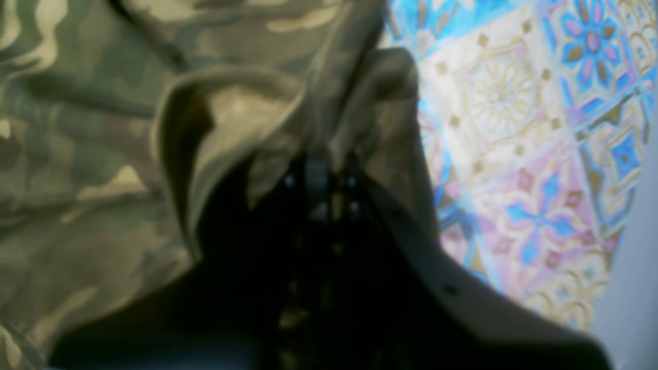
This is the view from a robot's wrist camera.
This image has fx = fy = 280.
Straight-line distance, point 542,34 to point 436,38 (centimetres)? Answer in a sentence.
From point 542,34 to point 436,38 it is 7.6 centimetres.
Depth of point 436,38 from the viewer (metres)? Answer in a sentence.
Seen from the camera, point 436,38 lies at a depth of 0.167 metres.
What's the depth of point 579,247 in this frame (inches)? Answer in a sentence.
Point 579,247 appears at a camera distance of 7.9 inches.
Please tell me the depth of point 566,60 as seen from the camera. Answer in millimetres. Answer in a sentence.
Point 566,60 appears at a camera distance of 185 millimetres.
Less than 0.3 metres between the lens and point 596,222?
yep
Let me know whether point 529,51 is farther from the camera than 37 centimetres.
nope
